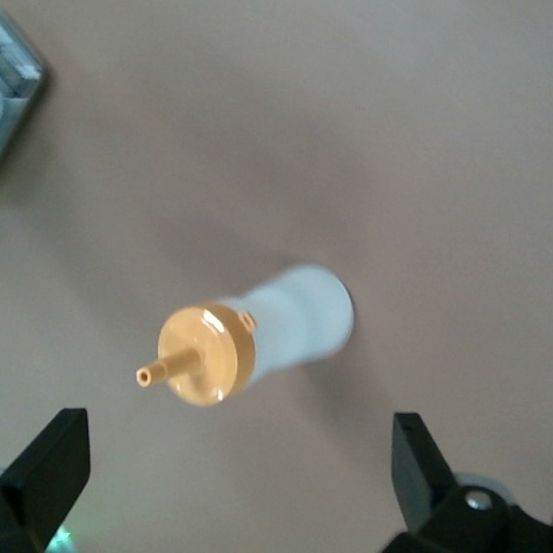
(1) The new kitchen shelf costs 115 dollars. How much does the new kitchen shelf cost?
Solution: The new kitchen shelf costs 115 dollars.
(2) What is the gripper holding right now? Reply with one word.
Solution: Nothing
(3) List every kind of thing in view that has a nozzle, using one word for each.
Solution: Bottle
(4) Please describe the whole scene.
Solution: A whitish squeeze bottle with a yellow-orange nozzle cap is in the middle of a plain greyish surface. The two black fingers of a gripper show at the bottom corners, and part of a clear bluish object is visible at the top left.
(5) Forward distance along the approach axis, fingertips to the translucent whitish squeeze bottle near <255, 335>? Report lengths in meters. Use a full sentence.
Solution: Measured along the approach axis, the fingertips are short of the translucent whitish squeeze bottle near <255, 335> by 0.114 m.
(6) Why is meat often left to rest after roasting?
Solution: To help it keep its juices
